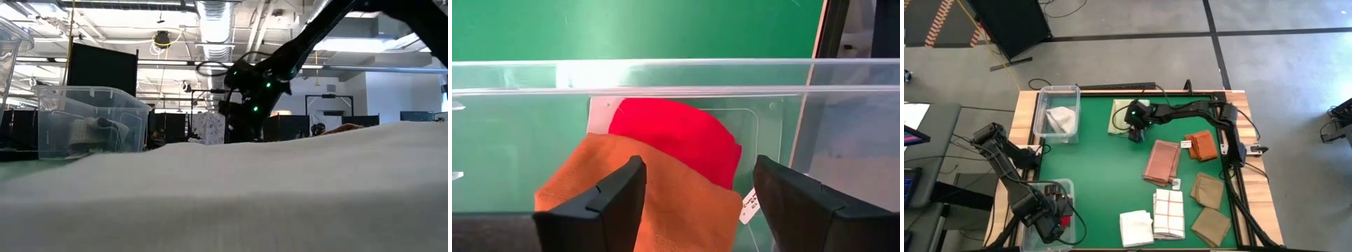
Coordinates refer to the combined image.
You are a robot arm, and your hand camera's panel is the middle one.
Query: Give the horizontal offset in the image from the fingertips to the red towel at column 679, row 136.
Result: left by 9 millimetres
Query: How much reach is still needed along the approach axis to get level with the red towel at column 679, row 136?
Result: 92 millimetres
